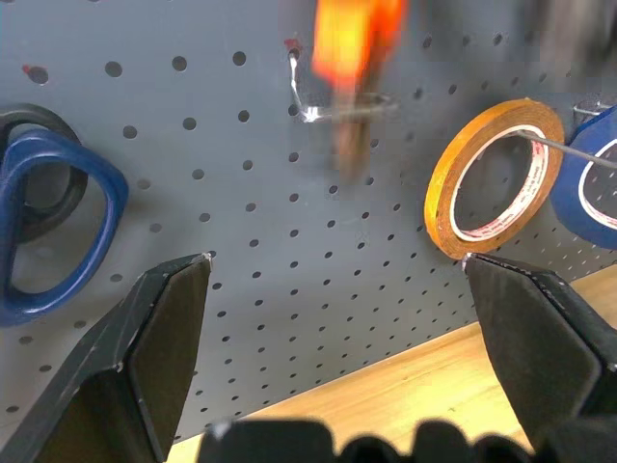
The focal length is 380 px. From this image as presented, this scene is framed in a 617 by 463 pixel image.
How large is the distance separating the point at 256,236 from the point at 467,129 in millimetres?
141

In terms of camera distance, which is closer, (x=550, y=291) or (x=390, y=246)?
(x=550, y=291)

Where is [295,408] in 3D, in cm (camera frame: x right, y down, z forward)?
(-1.1, 14.6, 31.4)

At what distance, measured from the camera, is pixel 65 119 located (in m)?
0.147

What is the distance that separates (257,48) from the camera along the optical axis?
0.541 feet

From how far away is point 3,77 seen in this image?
0.129m

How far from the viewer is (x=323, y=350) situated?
30.5 cm

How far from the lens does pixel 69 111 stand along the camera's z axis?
142mm

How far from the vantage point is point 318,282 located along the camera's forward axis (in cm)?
25.6

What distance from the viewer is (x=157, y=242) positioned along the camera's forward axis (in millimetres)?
188

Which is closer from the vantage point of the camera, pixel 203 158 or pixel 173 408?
pixel 173 408

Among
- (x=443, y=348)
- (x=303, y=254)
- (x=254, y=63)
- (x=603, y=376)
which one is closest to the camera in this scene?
(x=603, y=376)

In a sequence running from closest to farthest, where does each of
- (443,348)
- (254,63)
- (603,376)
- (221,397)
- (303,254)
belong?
(603,376) < (254,63) < (303,254) < (221,397) < (443,348)

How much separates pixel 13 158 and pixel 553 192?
1.081 feet

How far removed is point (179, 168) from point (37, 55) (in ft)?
0.214

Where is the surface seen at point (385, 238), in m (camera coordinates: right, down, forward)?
(0.053, 0.004, 0.263)

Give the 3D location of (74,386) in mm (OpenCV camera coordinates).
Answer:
(-36, 24, 58)

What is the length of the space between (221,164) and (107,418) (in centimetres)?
14.0

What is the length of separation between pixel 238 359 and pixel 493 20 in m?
0.260

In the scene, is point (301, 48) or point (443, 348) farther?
point (443, 348)

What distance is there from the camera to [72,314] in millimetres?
189

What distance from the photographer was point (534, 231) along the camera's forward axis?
0.319 meters

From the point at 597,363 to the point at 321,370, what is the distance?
0.276m
